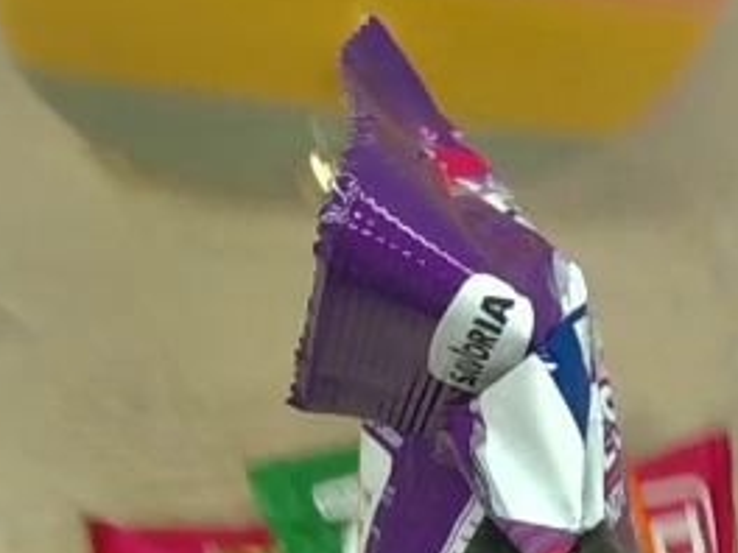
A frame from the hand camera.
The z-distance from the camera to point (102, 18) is 14.3 inches.
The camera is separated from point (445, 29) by 14.2 inches.
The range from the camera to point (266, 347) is 18.5 inches.
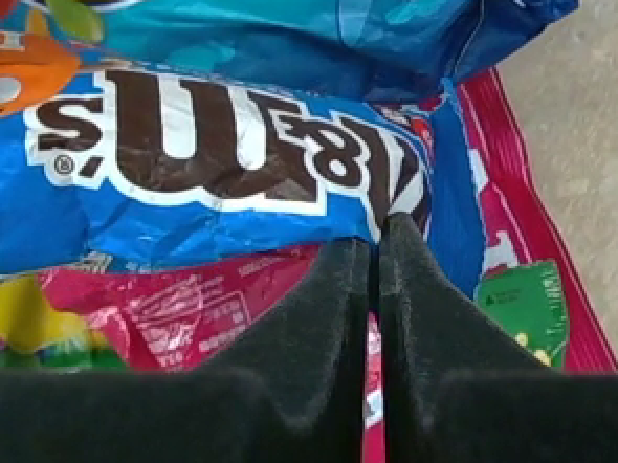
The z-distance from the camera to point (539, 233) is 10.4 inches.
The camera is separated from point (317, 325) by 3.7 inches.
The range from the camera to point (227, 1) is 8.2 inches.
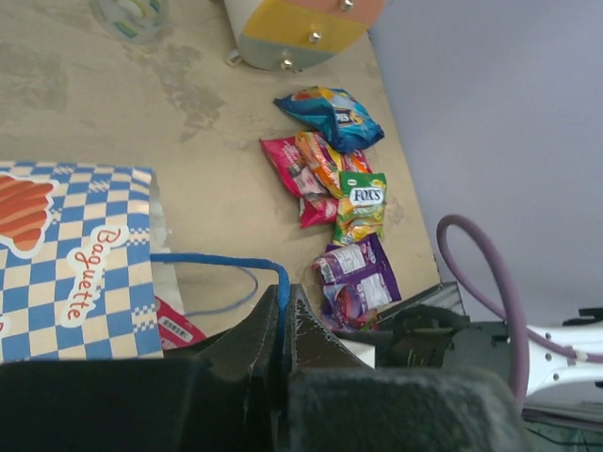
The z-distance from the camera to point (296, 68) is 26.9 inches.
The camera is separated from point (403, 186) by 35.1 inches.
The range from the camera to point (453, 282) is 36.8 inches.
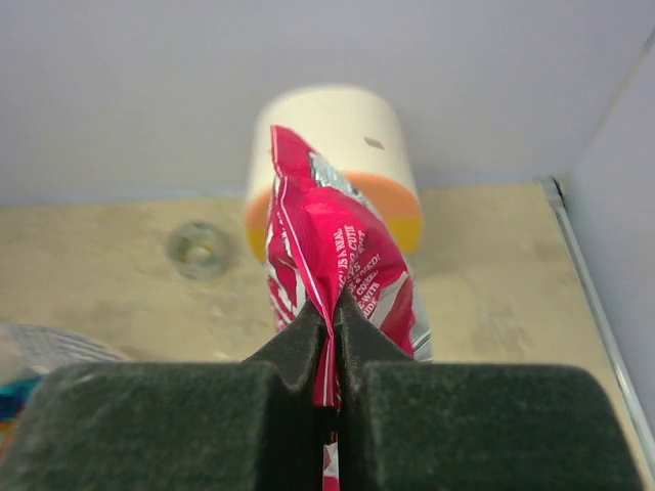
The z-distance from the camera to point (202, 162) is 28.1 inches.
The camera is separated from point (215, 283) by 26.2 inches.
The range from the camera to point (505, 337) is 23.0 inches.
